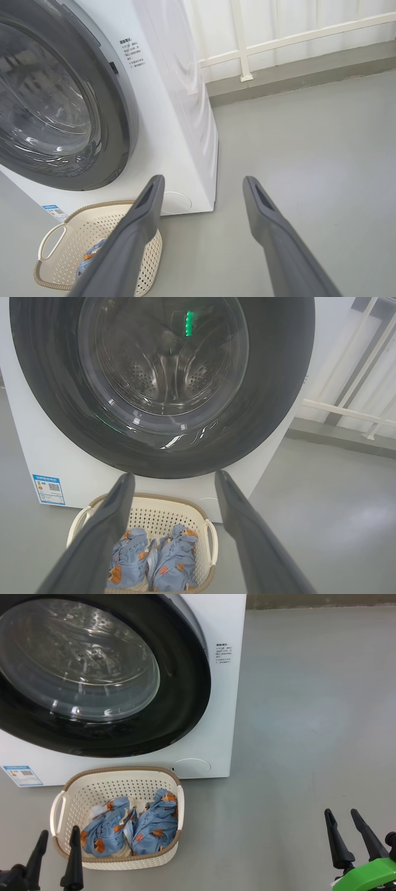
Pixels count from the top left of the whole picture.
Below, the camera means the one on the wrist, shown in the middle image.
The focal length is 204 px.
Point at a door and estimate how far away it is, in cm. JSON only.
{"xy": [272, 400], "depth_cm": 36.8}
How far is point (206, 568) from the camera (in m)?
0.44
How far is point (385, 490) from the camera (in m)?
1.08
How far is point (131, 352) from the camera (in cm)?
38.6
